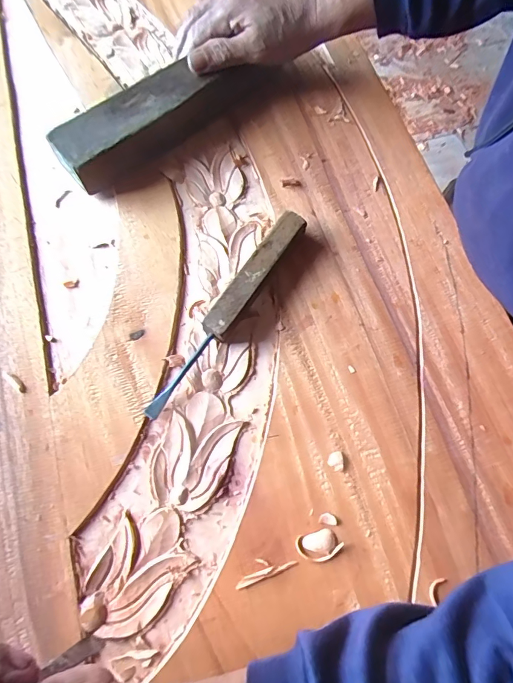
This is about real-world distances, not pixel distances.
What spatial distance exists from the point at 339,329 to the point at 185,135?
0.263 metres

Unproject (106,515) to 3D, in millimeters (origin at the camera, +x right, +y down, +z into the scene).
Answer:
(-115, 133, 316)

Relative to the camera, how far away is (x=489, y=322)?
38.0 cm

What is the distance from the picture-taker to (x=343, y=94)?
46.5cm

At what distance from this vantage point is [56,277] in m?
0.381

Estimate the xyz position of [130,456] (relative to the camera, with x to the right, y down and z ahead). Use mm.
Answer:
(-101, 92, 331)

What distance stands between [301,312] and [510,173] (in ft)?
0.616

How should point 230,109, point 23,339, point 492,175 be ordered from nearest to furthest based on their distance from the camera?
point 492,175, point 23,339, point 230,109

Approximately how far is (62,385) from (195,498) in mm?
145

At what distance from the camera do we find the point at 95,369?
351 millimetres

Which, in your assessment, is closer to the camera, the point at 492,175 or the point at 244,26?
the point at 492,175

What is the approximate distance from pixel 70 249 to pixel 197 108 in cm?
19.2

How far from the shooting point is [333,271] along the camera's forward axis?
39.3cm

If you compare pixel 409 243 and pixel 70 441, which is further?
pixel 409 243

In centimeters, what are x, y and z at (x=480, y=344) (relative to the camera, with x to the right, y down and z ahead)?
(20.1, 0.2, 37.2)

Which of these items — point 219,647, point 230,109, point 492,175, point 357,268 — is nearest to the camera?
point 219,647

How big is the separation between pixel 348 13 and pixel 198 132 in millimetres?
183

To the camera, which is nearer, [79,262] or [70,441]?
[70,441]

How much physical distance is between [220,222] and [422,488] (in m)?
0.298

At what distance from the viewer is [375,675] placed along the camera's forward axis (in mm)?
214

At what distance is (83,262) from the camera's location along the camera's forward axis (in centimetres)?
38.6

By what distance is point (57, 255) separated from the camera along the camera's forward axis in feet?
1.277

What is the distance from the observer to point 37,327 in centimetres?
36.0
